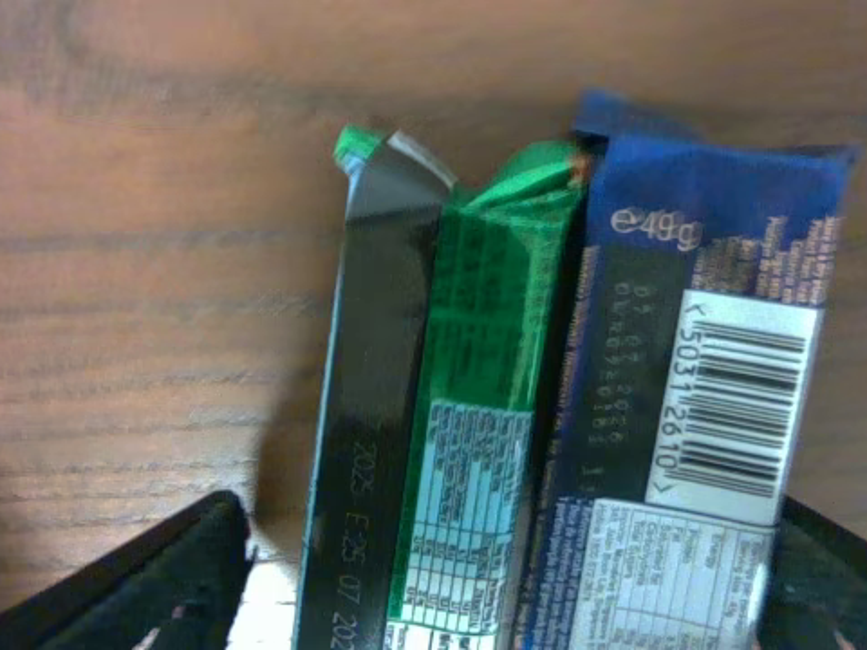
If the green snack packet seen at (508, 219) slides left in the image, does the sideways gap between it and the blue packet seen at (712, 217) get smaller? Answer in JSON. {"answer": "no"}
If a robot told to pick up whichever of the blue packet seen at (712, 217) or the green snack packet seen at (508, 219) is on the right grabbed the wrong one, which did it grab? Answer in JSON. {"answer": "the green snack packet"}
